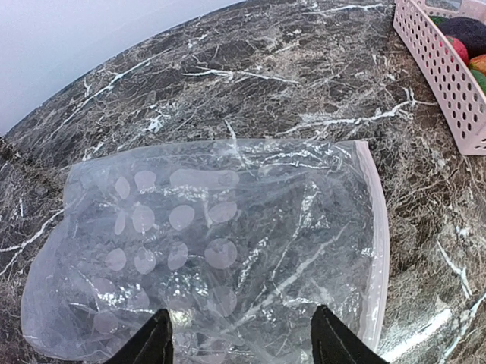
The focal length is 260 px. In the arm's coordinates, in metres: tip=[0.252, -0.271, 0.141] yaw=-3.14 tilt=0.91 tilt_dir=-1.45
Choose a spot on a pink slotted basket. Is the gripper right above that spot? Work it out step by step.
Pink slotted basket: at (458, 106)
Spot straight below the gripper: (264, 313)
Gap right in the image ≈ 0.237 m
Gap up in the image ≈ 0.176 m
Image right, in the arm's axes = (cos(yaw), sin(yaw)) = (cos(-3.14), sin(-3.14)) = (-1.000, -0.002)
Image up, in the arm's axes = (-sin(yaw), cos(yaw)) = (0.002, -1.000)
Move = gap right * image right + gap up * image up = 0.237 * (-1.000, -0.002) + 0.176 * (0.002, -1.000) = (-0.237, -0.176) m
Target = tip + move = (0.252, -0.271) + (-0.237, -0.176) = (0.015, -0.447) m
Length of the move = sqrt((-0.237)^2 + (-0.176)^2) = 0.295 m
Lined up (within 0.02 m)? 0.295 >= 0.02, so no
